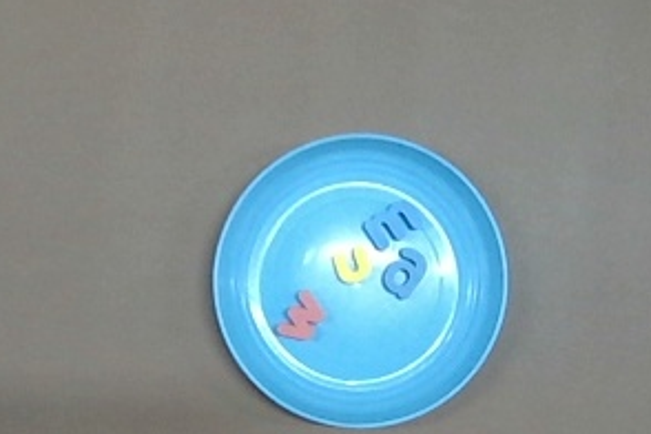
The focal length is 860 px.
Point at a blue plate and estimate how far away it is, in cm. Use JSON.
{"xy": [359, 251], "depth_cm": 59.4}
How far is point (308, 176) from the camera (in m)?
0.59
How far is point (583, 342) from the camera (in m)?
0.60
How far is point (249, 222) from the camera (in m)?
0.58
